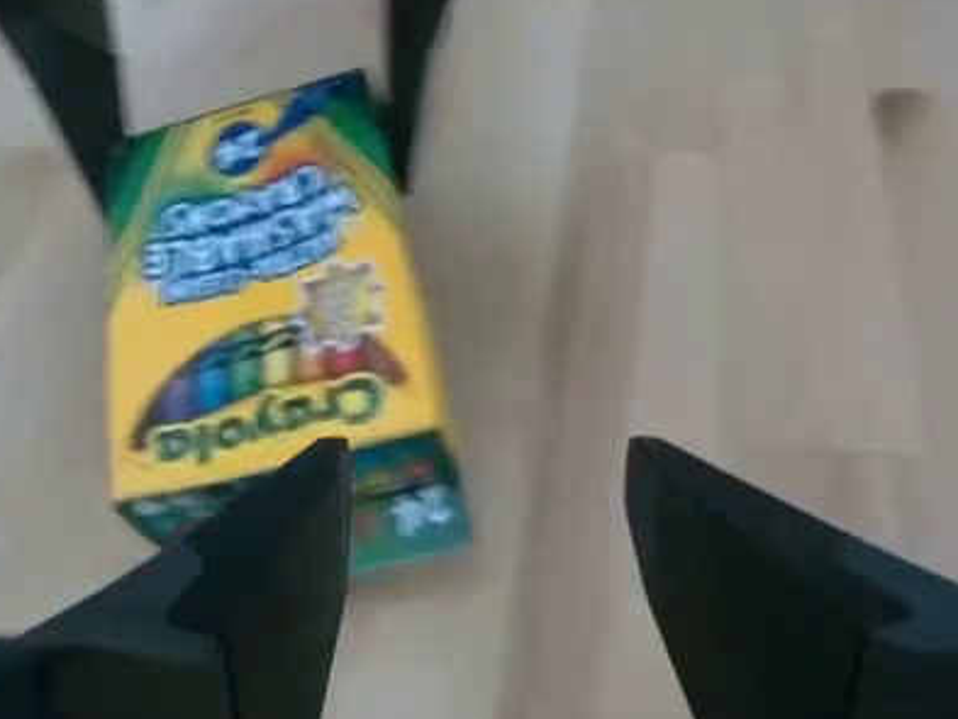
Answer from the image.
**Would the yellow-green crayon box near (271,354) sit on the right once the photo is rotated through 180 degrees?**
Yes

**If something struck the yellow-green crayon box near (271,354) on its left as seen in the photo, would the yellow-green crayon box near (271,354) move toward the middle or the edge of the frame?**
The middle

